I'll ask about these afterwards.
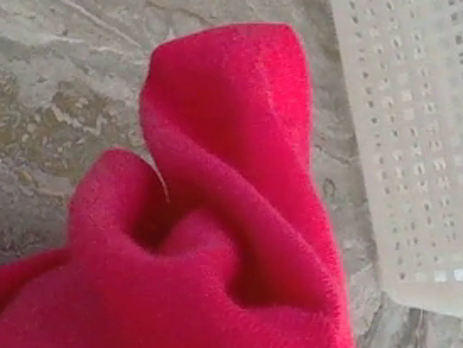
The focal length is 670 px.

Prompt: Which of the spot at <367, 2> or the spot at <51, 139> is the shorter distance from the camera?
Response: The nearer one is the spot at <51, 139>.

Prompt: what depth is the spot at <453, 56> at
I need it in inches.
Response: Maybe 13.3 inches.

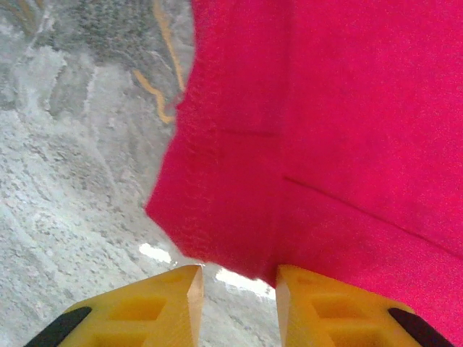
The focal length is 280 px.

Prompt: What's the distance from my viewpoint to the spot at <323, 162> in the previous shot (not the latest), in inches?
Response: I'd say 15.0 inches.

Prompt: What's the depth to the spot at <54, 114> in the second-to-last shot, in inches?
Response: The camera is 9.4 inches from the spot at <54, 114> in the second-to-last shot.

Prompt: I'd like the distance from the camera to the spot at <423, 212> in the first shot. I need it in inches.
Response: 14.6 inches, roughly.

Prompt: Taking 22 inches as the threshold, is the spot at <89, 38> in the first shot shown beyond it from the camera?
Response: No.

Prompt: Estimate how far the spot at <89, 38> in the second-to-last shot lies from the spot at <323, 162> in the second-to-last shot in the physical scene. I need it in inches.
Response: The distance is about 6.6 inches.

